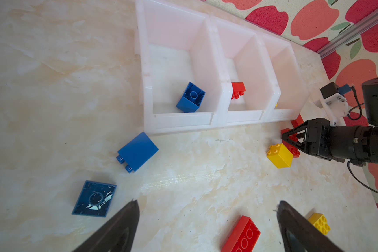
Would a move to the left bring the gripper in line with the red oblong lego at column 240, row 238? no
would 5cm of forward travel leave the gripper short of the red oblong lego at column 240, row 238 yes
